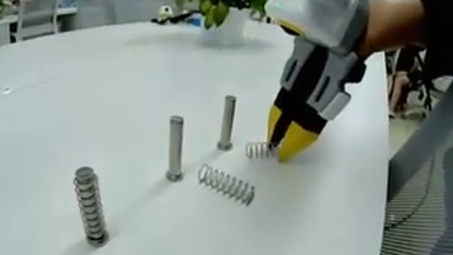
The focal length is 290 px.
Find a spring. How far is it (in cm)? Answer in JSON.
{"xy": [240, 190], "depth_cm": 25.8}
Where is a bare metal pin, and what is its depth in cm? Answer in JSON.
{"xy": [225, 145], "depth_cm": 31.9}
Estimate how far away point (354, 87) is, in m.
0.652
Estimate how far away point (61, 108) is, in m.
0.372
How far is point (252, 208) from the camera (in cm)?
23.7
